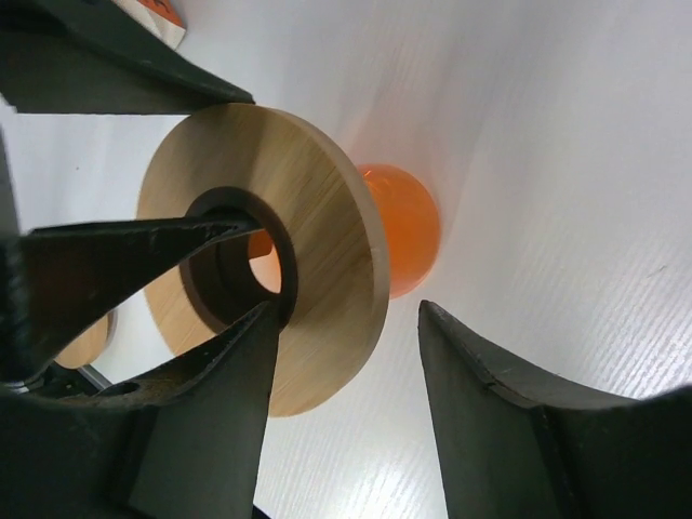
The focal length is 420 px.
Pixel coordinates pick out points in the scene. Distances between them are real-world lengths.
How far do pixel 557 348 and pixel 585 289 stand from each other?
38 mm

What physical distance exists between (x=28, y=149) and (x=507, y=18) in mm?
523

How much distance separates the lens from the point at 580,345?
0.774ft

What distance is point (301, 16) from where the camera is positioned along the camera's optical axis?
298mm

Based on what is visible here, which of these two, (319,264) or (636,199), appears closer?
(319,264)

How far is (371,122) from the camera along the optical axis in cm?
28.1

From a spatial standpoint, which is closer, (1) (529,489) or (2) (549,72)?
(1) (529,489)

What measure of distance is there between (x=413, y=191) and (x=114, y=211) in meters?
0.316

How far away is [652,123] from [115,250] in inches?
9.60

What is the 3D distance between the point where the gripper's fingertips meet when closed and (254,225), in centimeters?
4.8

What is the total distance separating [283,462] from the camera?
1.151 feet

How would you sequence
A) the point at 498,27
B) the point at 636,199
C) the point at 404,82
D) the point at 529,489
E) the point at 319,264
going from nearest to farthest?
1. the point at 529,489
2. the point at 319,264
3. the point at 636,199
4. the point at 498,27
5. the point at 404,82

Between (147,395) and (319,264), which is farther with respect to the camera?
(319,264)

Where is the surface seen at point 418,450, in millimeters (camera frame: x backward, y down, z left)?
(-291, 130, -47)

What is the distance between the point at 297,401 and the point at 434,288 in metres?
0.138

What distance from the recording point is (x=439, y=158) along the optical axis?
0.262 m

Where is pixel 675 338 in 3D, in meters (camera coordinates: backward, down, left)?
(-0.214, 0.039, -0.166)

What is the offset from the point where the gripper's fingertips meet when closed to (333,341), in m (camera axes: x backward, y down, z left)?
(-0.002, 0.011, 0.005)

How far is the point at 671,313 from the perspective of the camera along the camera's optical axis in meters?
0.214

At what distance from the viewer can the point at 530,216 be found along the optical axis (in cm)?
24.1

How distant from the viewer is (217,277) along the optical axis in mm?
185

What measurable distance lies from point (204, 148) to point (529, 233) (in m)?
0.179

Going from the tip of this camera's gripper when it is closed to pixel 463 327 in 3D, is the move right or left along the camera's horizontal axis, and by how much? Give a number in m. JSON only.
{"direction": "right", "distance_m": 0.031}

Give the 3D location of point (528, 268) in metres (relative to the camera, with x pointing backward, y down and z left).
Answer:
(-0.244, 0.004, -0.103)

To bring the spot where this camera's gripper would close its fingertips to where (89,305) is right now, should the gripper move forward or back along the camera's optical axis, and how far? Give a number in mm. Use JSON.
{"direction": "back", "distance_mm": 51}

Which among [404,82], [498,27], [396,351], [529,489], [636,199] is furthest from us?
[396,351]

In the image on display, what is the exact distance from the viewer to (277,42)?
1.015ft
